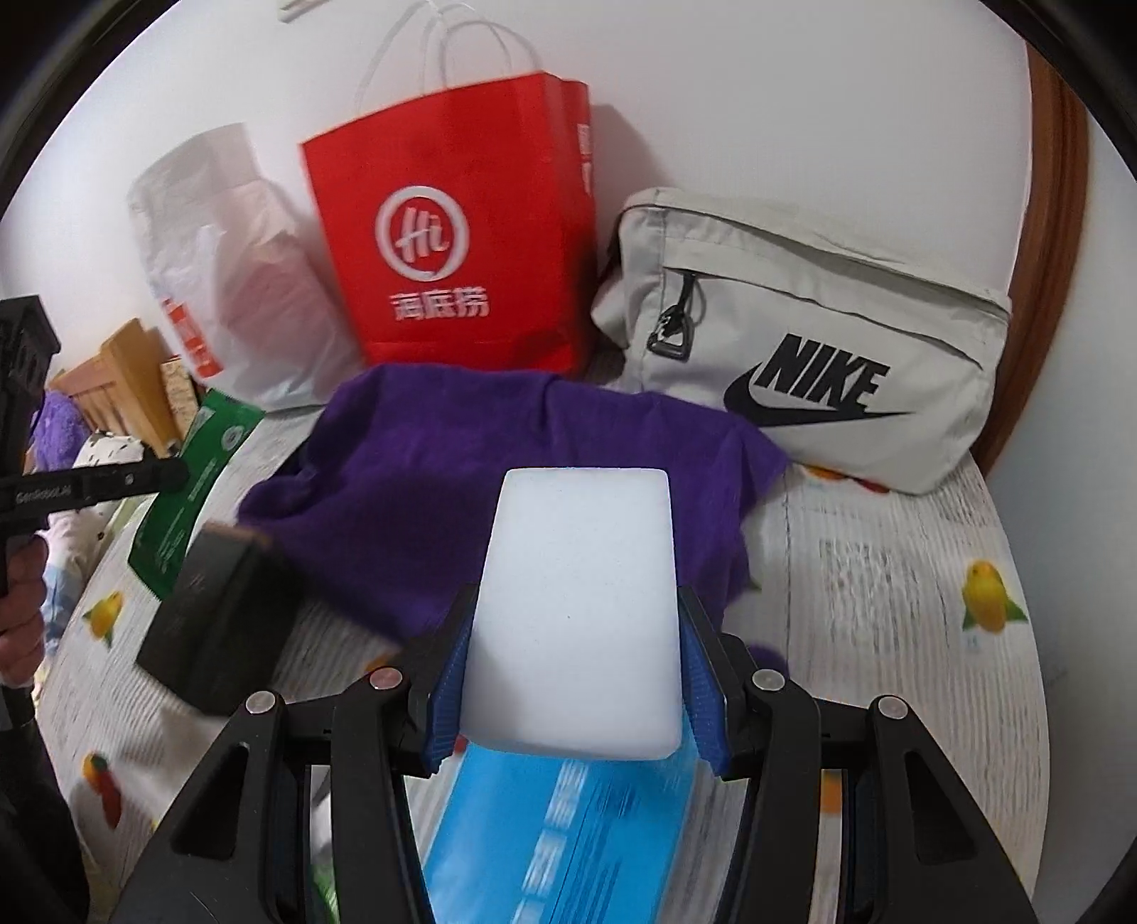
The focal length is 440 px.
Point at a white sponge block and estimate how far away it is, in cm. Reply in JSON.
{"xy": [574, 643], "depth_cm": 9.1}
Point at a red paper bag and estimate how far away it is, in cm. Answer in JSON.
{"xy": [455, 203], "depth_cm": 27.2}
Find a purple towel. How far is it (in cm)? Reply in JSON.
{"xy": [384, 517], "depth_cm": 29.0}
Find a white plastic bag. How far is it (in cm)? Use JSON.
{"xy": [254, 325], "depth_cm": 31.5}
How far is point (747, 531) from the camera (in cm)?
27.1
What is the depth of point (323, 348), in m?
0.39
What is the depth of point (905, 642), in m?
0.20
